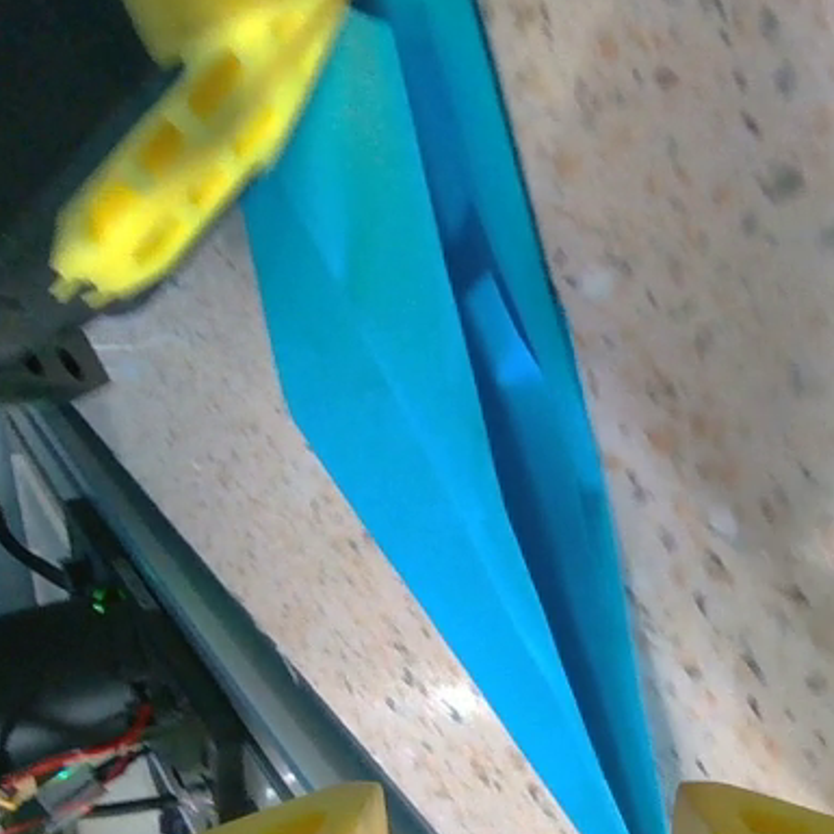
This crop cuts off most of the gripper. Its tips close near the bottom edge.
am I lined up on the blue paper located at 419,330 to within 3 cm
No
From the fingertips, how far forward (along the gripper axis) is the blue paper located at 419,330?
Around 0.064 m to go.
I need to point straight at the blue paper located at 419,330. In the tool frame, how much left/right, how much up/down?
Move 0.017 m to the left and 0.039 m up.
